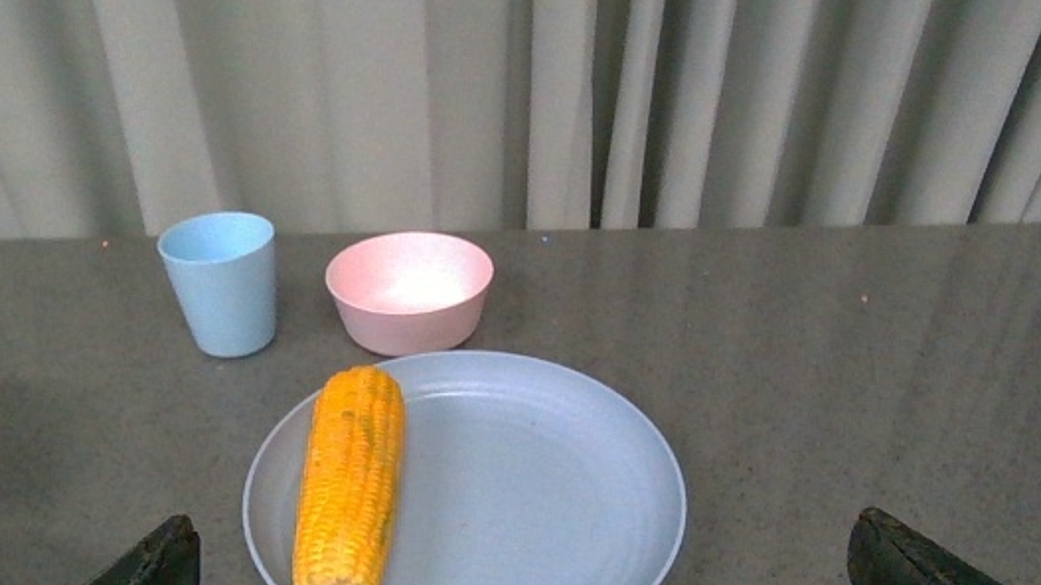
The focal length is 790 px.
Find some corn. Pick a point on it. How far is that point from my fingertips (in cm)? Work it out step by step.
Where the fingertips would meet: at (518, 533), depth ≈ 10.0 cm
Corn: at (348, 491), depth ≈ 37.2 cm
Forward = object depth − fingertip depth = 37.2 − 10.0 = 27.2 cm
Right of the fingertips ≈ -5.9 cm
Down from the fingertips ≈ 4.1 cm
Straight-line distance = √(forward² + right² + down²) = √(27.2² + (-5.9)² + 4.1²) = 28.1 cm
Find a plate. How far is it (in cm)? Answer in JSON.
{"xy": [542, 491], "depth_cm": 43.1}
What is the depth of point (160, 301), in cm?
62.0
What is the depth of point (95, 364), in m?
0.55
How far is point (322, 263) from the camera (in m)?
0.67
